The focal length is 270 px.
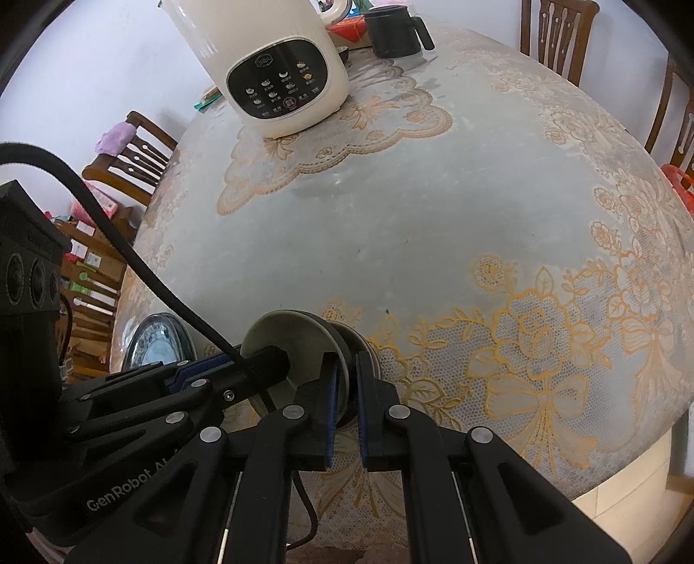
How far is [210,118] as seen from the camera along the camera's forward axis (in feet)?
1.694

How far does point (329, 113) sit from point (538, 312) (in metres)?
0.316

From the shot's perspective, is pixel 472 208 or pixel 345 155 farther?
pixel 345 155

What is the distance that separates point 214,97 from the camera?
61.3 centimetres

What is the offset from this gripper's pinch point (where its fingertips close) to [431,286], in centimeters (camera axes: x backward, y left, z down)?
(-4.1, -5.4, -3.9)

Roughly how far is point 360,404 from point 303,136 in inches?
12.68

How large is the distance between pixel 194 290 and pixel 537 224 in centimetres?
32.3

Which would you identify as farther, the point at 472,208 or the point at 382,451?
the point at 472,208

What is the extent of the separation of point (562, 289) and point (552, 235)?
0.043 metres

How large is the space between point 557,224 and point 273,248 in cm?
24.0

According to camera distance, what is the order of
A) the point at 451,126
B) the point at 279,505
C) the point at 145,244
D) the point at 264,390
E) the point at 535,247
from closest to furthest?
the point at 279,505
the point at 264,390
the point at 535,247
the point at 451,126
the point at 145,244

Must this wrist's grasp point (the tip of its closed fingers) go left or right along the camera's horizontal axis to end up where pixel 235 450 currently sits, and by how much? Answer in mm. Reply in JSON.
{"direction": "left", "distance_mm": 34}

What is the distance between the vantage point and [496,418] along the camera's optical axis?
12.5 centimetres

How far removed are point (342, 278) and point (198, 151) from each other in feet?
1.544

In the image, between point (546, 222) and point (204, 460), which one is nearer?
point (204, 460)

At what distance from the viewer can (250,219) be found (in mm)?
262

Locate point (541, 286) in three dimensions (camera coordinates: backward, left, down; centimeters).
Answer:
(-14.3, -12.8, -0.4)

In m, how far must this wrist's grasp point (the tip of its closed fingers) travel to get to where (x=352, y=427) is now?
0.054

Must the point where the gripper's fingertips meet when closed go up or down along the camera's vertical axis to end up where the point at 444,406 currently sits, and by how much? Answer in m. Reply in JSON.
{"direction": "down", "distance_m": 0.031}

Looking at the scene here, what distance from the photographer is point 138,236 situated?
38.5cm

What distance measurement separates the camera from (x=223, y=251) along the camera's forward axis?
25.8 cm

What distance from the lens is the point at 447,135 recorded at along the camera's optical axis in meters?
0.219

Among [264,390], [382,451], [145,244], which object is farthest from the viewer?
[145,244]

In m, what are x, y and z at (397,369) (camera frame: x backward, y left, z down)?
(-0.158, -0.030, 0.048)

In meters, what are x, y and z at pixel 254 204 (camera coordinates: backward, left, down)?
(-0.270, 0.103, -0.096)

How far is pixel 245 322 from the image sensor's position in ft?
0.694

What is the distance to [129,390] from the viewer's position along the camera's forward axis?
0.093 metres
